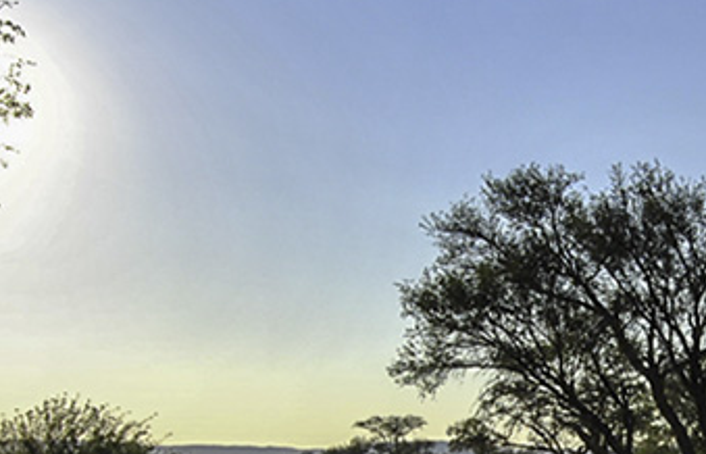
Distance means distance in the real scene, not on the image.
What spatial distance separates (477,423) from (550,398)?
3751 millimetres

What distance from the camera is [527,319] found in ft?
95.5

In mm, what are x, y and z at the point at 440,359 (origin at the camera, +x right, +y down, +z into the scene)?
(2249, 3391, 29602)

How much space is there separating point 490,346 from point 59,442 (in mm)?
30507

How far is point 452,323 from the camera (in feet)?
95.8

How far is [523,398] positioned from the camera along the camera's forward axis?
30.4 meters

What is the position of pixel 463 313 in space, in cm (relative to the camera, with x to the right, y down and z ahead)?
(279, 218, 2911)

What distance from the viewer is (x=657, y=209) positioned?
27.3 metres

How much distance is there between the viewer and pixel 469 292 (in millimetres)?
28891

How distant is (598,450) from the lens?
1206 inches

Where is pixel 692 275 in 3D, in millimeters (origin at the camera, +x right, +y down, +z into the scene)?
(8154, 1175, 27559)

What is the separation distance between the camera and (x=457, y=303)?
28.9 meters

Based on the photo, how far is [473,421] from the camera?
33248 millimetres

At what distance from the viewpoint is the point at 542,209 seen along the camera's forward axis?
2816 cm

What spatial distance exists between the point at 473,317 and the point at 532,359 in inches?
73.6
